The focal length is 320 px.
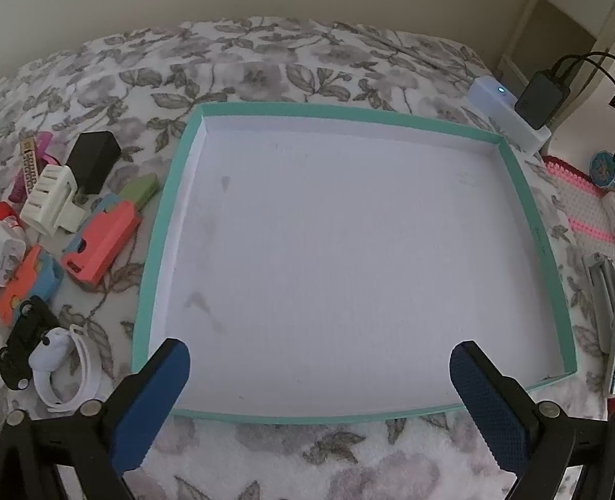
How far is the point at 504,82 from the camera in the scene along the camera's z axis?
444mm

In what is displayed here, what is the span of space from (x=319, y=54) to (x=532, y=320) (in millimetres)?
365

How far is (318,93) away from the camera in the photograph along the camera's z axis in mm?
294

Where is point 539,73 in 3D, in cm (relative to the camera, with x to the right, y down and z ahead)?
(24.3, -18.7, 22.5)

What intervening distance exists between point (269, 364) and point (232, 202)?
4.63 inches

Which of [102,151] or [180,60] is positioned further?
[180,60]

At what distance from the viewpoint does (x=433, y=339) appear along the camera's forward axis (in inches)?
7.38

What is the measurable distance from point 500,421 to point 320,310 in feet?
0.45

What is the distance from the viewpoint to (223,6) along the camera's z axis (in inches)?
15.24

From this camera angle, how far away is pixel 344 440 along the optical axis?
0.16 metres

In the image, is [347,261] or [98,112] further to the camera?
[98,112]

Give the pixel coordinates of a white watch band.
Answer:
[67,367]

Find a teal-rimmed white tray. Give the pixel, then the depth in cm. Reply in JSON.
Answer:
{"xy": [159, 237], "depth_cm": 18.0}

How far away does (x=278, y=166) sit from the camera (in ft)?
0.79

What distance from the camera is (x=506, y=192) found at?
0.25 meters

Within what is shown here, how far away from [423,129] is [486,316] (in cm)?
16.8

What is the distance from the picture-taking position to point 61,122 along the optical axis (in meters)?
0.27

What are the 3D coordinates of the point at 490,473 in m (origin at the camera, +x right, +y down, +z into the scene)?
(0.121, 0.150, 0.144)

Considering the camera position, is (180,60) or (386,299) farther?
(180,60)
